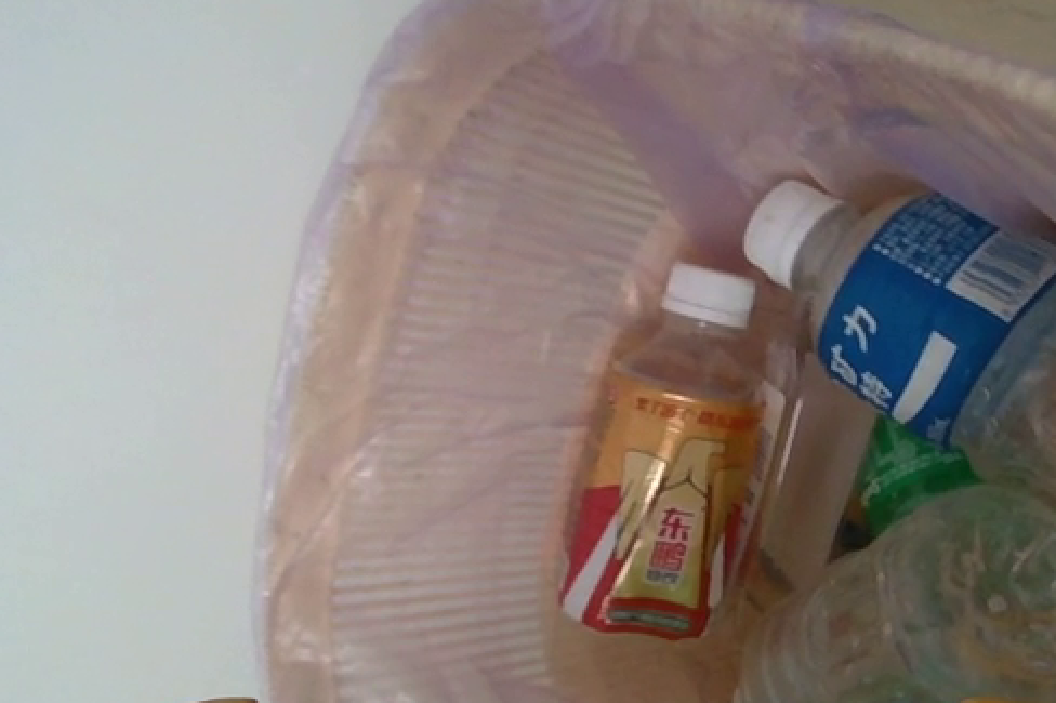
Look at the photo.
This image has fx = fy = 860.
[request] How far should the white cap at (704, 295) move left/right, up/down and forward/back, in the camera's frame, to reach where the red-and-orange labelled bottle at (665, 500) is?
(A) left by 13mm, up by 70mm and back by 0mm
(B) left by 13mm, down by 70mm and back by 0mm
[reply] (B)
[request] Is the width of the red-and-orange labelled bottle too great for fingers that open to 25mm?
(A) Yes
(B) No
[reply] (A)
